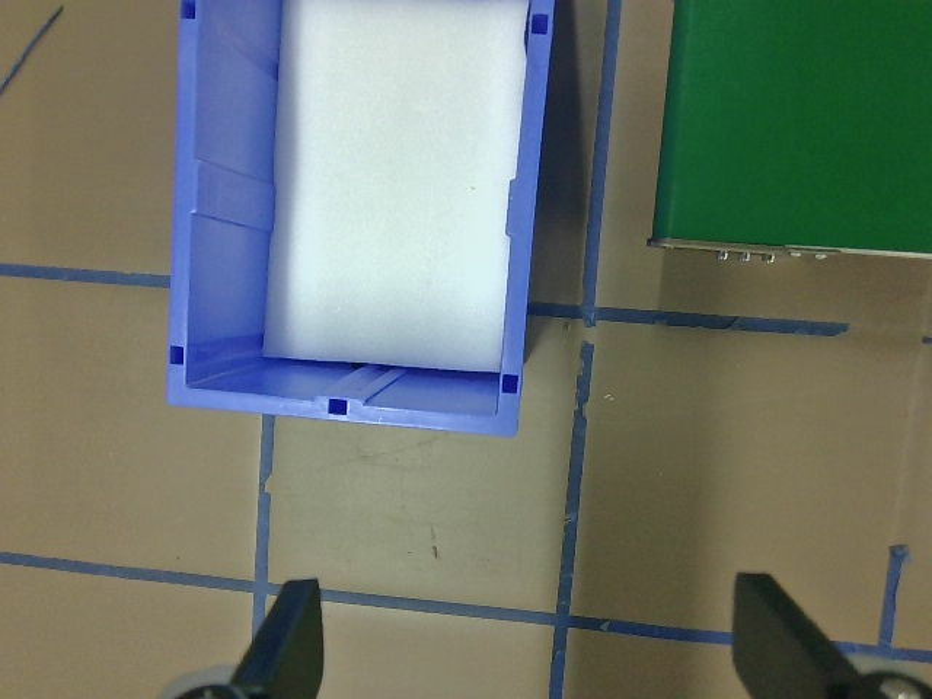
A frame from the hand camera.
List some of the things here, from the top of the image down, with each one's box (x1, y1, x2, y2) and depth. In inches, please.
white foam sheet: [265, 0, 527, 371]; 18.4 in
blue plastic bin: [167, 0, 553, 435]; 16.2 in
green box: [652, 0, 932, 255]; 16.0 in

